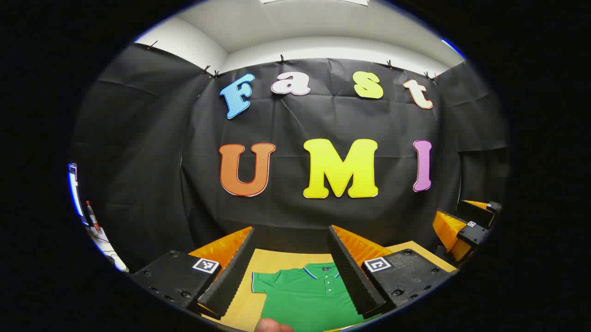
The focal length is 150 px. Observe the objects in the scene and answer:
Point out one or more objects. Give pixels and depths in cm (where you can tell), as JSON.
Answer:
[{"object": "wooden table", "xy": [272, 260], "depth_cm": 53.0}, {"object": "green polo shirt", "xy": [307, 295]}, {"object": "black cloth wall", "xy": [323, 216], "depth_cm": 59.8}]

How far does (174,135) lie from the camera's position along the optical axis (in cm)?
62.7

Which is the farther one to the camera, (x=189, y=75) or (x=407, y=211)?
(x=189, y=75)

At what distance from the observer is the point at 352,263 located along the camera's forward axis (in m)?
0.072

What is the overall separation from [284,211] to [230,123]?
2.069 feet

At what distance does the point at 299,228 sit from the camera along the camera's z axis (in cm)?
60.7

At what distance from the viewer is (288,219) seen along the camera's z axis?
2.031 ft

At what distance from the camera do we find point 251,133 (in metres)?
0.735

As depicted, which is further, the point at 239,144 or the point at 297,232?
the point at 239,144

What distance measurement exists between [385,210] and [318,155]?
43.7 centimetres

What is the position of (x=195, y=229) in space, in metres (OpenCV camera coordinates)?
(-0.595, 0.424, 0.665)

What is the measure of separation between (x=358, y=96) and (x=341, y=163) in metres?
0.461

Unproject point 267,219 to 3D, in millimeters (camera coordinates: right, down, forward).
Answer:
(-124, 271, 633)

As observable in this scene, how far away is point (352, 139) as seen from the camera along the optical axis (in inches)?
24.76

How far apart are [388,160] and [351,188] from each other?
9.57 inches

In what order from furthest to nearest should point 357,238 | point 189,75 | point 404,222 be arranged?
point 189,75, point 404,222, point 357,238

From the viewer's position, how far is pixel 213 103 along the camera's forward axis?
78.9 cm

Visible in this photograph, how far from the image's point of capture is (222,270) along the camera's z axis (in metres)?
0.062
